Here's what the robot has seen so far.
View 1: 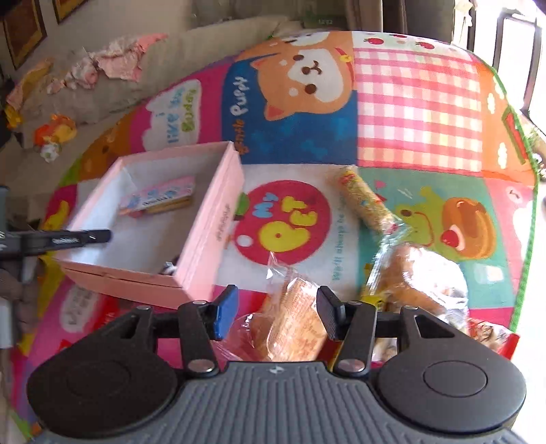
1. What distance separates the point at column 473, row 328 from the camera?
18.0 centimetres.
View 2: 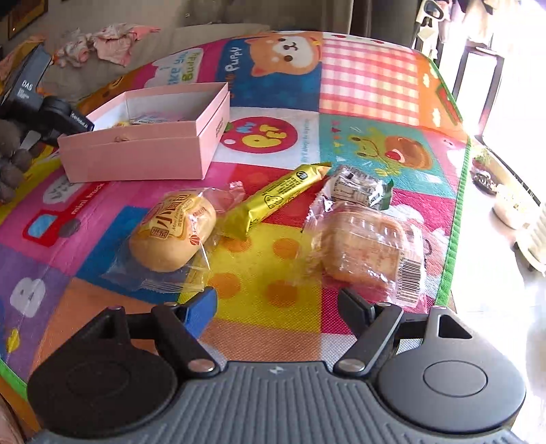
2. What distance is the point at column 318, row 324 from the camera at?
15.6 centimetres.
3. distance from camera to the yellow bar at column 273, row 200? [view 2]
21.5 centimetres.
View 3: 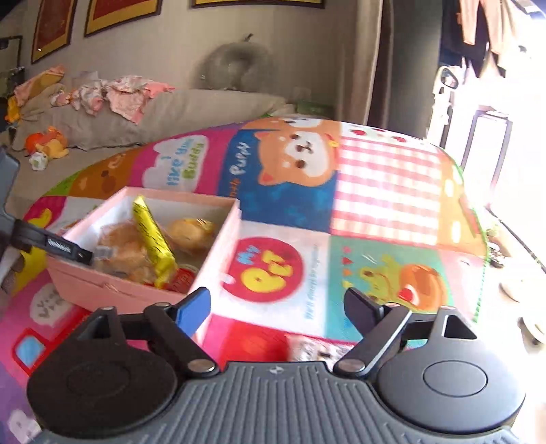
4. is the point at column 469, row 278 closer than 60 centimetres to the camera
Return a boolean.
True
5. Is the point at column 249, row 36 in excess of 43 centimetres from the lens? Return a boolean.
True
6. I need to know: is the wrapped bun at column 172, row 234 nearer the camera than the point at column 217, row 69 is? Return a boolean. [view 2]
True
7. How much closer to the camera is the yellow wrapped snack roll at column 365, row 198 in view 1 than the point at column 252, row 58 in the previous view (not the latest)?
13.0 centimetres.
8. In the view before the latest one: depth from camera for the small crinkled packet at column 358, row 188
24.2 centimetres.
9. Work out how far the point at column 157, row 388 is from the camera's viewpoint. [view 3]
4.5 centimetres.
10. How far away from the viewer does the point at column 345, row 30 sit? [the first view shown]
62.2 centimetres.
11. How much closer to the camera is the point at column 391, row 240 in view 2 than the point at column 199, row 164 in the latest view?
26.7 centimetres.
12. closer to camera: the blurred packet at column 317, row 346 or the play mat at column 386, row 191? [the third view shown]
The blurred packet.
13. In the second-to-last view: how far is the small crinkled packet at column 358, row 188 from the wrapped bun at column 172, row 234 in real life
17.8 centimetres.
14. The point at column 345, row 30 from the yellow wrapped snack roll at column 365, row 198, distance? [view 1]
71.9 centimetres.
